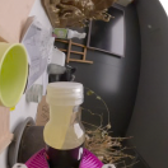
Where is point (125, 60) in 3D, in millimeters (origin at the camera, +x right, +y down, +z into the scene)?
(1040, -617, 2607)

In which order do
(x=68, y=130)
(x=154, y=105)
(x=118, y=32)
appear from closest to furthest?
1. (x=68, y=130)
2. (x=154, y=105)
3. (x=118, y=32)

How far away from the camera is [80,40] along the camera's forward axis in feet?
7.835

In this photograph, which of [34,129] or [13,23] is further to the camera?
[34,129]

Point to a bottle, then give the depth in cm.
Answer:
[60, 118], 9.4 cm

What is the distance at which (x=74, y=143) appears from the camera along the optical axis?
0.308 ft

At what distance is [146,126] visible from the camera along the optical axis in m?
2.045

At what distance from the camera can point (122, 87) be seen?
8.644ft

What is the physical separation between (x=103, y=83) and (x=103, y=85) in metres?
0.058

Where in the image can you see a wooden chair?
[70,51]

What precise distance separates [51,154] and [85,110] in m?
2.418

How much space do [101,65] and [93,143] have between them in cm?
221.1

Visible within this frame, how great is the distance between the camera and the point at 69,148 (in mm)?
91

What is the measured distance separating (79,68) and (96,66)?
14.74 inches

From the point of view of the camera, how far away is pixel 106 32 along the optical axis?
2389 millimetres

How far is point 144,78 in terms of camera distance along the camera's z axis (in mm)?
2510

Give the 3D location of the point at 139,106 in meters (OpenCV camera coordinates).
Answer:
(1.413, 0.483, 2.510)

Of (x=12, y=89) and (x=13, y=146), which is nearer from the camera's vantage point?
(x=12, y=89)

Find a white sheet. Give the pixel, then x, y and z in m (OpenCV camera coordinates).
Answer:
(40, 50), at (-0.199, -0.168, 0.484)

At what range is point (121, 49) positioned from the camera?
2480 millimetres
